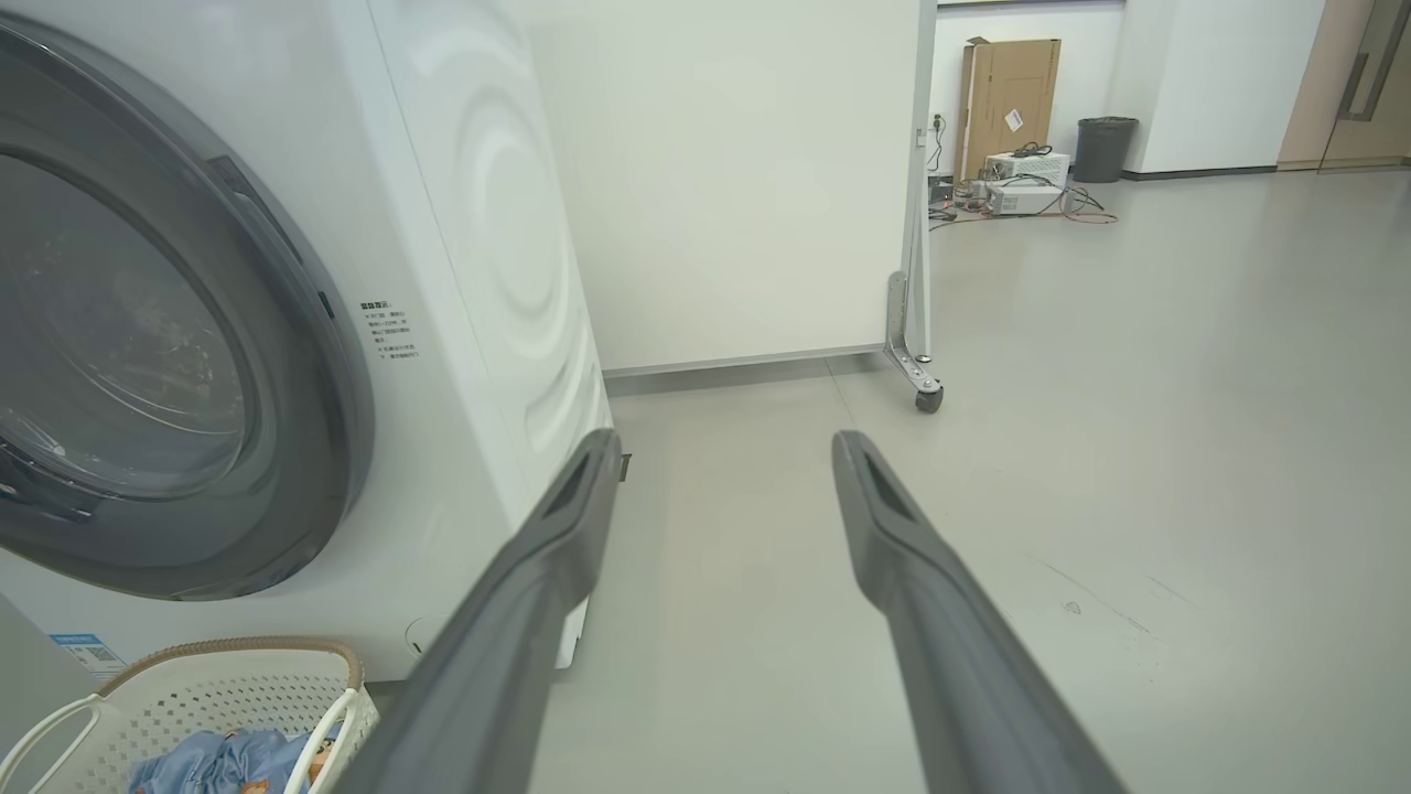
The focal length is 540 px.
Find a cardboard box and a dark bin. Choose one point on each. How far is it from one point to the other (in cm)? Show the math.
Cardboard box: at (1006, 67), depth ≈ 240.4 cm
Dark bin: at (1105, 133), depth ≈ 233.6 cm
Difference in the image plane ≈ 52.7 cm
Depth difference = 240.4 - 233.6 = 6.8 cm
Straight-line distance = √(difference in the image plane² + depth difference²) = √(52.7² + 6.8²) = 53.1 cm
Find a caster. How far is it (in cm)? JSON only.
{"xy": [928, 398], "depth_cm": 99.3}
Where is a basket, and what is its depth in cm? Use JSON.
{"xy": [261, 682], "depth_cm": 54.6}
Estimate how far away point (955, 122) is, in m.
2.607
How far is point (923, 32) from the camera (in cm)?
81.6
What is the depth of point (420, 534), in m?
0.486
